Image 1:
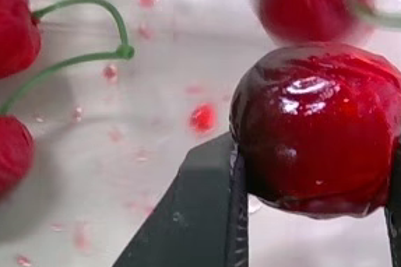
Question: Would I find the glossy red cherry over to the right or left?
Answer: right

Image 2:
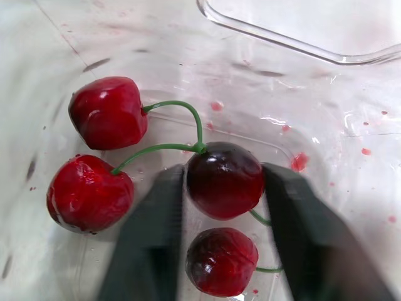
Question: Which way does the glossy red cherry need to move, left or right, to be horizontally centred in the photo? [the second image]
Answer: right

